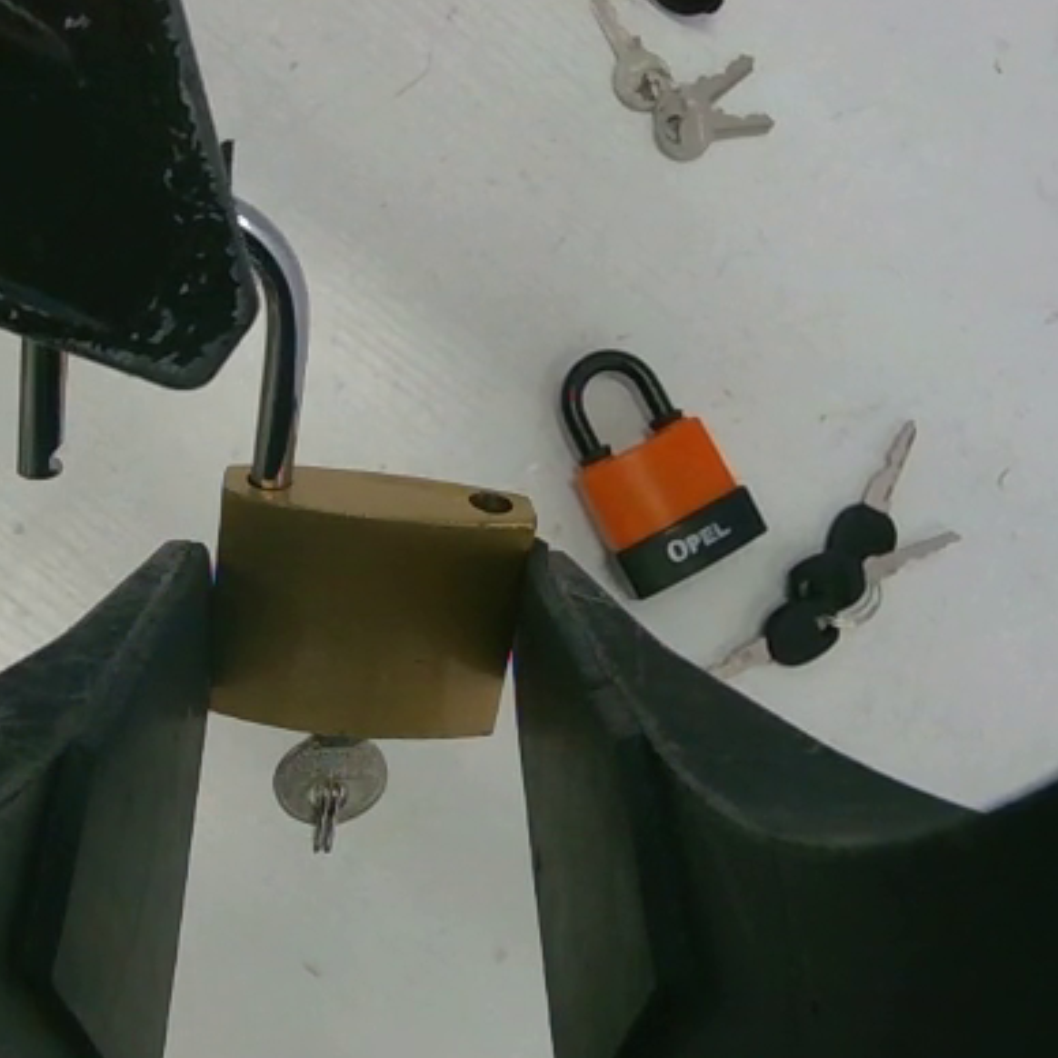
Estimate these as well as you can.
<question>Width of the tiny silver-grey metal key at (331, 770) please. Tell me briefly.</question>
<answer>0.014 metres</answer>
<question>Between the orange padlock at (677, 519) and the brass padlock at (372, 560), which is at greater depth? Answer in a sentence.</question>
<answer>I think the orange padlock.</answer>
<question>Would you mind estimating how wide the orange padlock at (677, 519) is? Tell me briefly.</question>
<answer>Around 0.043 metres, I'd say.</answer>
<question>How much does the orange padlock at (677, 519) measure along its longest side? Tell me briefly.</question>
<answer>0.073 metres.</answer>
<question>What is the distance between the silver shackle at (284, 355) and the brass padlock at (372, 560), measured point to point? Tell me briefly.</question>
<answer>Somewhere around 0.025 metres.</answer>
